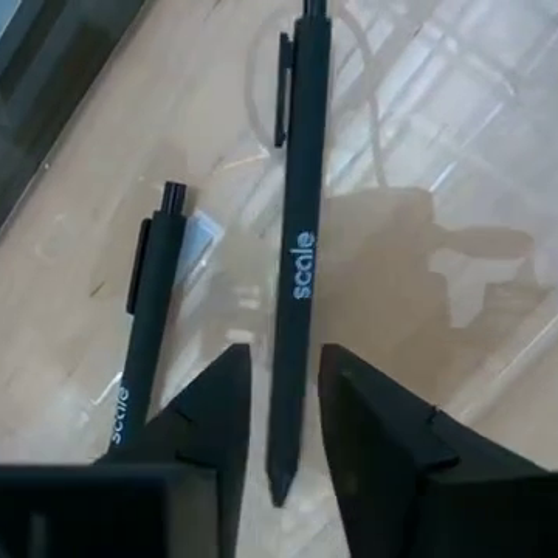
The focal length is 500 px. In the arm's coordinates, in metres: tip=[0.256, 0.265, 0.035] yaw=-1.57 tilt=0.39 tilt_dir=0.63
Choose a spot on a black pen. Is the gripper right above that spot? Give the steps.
Black pen: at (293, 233)
Spot straight below the gripper: (305, 347)
Error right in the picture ≈ -0.003 m
Error up in the picture ≈ 0.032 m
Picture right, in the arm's axes = (cos(yaw), sin(yaw)) = (cos(-1.57), sin(-1.57)) = (0.001, -1.000)
Picture up, in the arm's axes = (-sin(yaw), cos(yaw)) = (1.000, 0.001)
Move = error right · picture right + error up · picture up = -0.003 · (0.001, -1.000) + 0.032 · (1.000, 0.001) = (0.032, 0.003) m
Goal = tip + move = (0.256, 0.265) + (0.032, 0.003) = (0.288, 0.268) m
Length of the move = √(0.032² + 0.003²) = 0.032 m
Lined up (within 0.02 m)? 0.032 ≥ 0.02, so no
